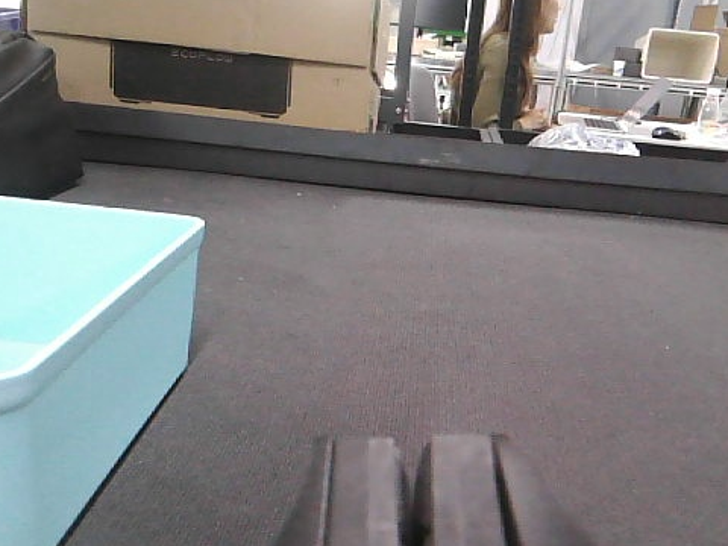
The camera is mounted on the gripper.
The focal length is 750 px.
[request] What's the depth of the spot at pixel 226,332 in this frame, in m? Just the number.
[reply] 0.557
[request] Q: distance between the spot at pixel 627,349 and the spot at pixel 363,185, in m? Just the number.
[reply] 0.536
[request] Range to the spot at pixel 363,185, in m? Just the number.
[reply] 1.037
[request] Verify: the spot at pixel 627,349 has smaller depth from the camera than the spot at pixel 351,76. True or false?
[reply] True
